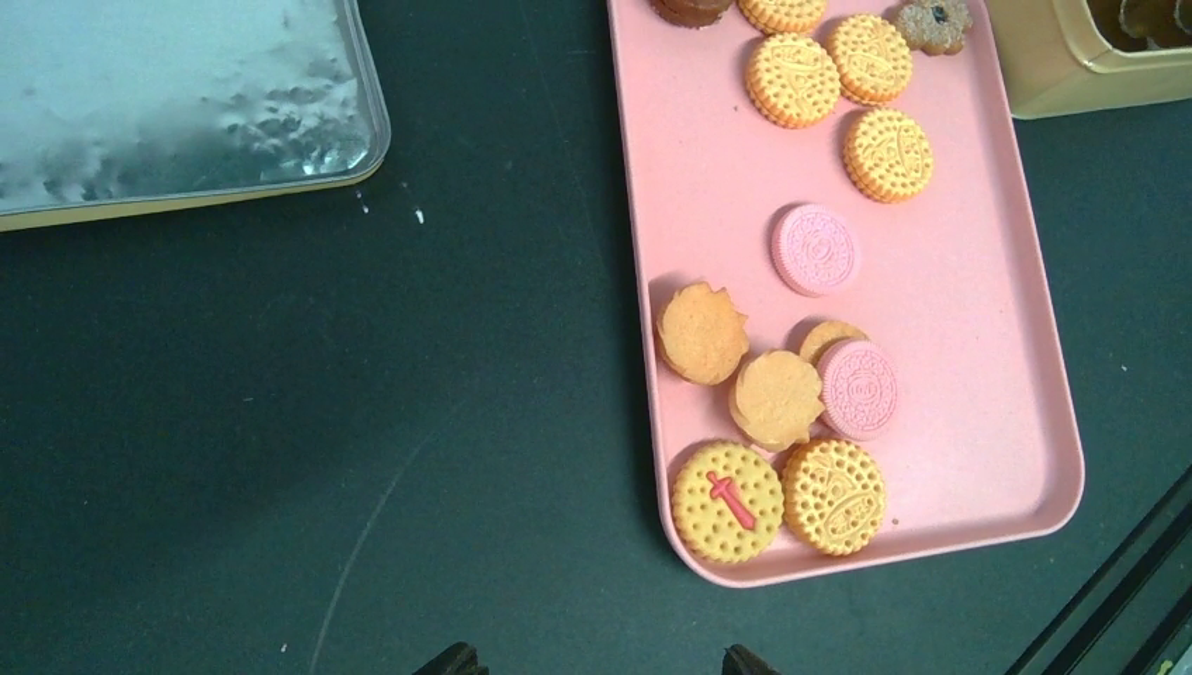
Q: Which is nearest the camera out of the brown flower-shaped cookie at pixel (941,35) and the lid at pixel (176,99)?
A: lid
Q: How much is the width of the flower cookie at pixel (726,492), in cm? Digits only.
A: 4.9
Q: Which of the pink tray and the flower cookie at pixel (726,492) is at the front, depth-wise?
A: flower cookie
